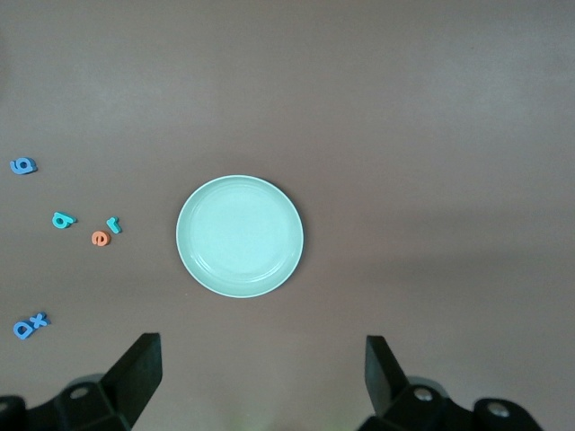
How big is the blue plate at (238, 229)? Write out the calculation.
Real span ≈ 19.8 cm
Opposite edges: (176, 236), (303, 236)
Apparent span = 303 - 176 = 127 px
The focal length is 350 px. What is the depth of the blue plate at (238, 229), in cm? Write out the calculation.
Depth = focal length · real span / apparent span = 350 · 19.8 / 127 = 54.6 cm
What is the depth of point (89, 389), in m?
0.11
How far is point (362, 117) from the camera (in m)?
0.53
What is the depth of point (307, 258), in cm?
57.3
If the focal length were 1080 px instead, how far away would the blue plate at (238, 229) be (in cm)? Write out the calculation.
Depth = focal length · real span / apparent span = 1080 · 19.8 / 127 = 168.4 cm
